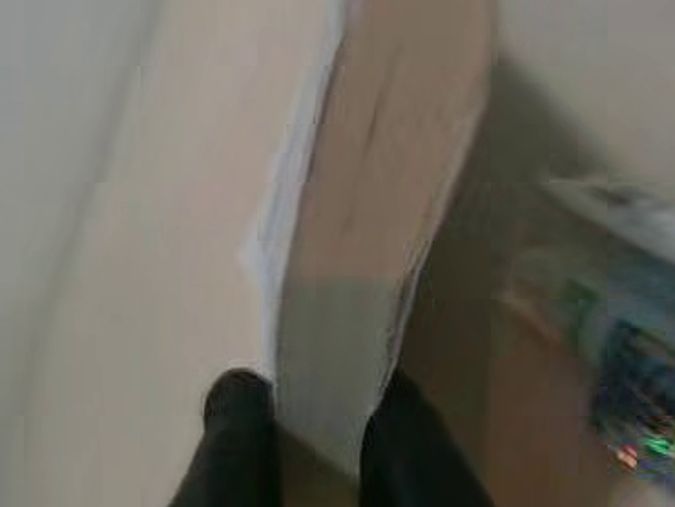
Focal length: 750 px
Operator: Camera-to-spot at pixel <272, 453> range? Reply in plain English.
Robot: 3.1 inches, roughly.
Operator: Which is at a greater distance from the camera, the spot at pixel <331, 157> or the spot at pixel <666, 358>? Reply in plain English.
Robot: The spot at pixel <666, 358> is the more distant one.
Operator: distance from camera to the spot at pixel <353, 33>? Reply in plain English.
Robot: Depth: 3.4 inches.
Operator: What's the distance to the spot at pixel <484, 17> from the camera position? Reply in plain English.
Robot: The depth is 3.4 inches.
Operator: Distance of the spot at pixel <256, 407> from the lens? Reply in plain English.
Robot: The spot at pixel <256, 407> sits about 3.3 inches away.
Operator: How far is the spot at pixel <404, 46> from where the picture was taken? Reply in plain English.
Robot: It's roughly 3.4 inches from the lens.
